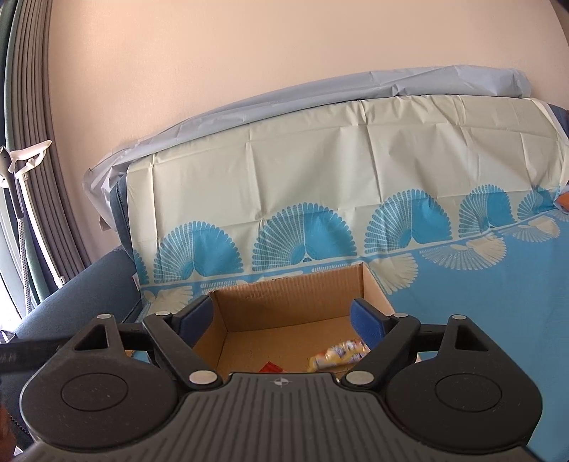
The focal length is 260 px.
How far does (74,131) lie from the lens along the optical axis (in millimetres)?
815

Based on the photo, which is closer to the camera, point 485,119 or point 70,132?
point 485,119

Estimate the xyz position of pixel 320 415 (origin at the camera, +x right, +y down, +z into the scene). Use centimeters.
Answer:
(0.8, 3.6, 4.5)

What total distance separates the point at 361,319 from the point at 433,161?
2.339 ft

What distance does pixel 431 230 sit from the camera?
65.6cm

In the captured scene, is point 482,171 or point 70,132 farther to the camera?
point 70,132

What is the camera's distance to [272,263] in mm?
692

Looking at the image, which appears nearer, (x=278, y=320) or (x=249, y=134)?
(x=278, y=320)

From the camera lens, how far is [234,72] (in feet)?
2.50

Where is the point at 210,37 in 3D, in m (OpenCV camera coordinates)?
(-0.254, -0.712, 0.719)

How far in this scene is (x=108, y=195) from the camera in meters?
0.73

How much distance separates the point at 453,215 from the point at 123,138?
3.815ft

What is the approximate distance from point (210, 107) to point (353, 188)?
54.7 centimetres

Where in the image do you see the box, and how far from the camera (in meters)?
(295, 294), 0.454 meters

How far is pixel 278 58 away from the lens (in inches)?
29.27

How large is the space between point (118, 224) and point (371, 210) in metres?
0.75

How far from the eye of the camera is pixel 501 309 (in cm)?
36.6

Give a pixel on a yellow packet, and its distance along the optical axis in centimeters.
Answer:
(338, 355), 34.8 centimeters

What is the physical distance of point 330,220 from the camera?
0.69 m
